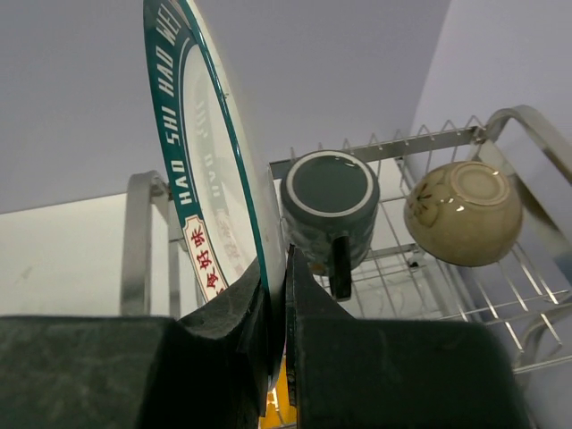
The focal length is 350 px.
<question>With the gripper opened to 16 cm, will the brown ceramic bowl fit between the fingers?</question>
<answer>Yes.</answer>
